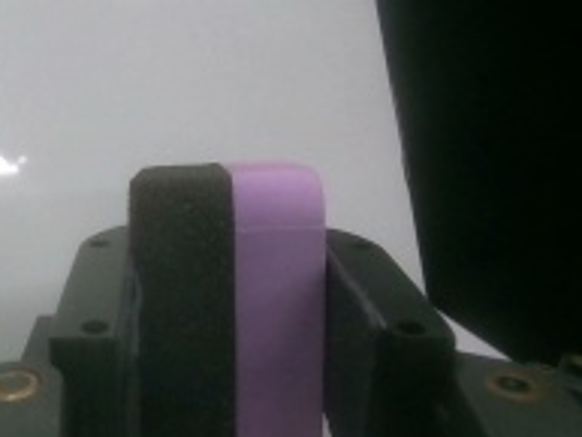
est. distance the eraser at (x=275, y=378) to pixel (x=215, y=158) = 155 millimetres
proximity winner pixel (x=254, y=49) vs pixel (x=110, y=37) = Pixel (x=110, y=37)
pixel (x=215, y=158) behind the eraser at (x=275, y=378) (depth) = 146 millimetres
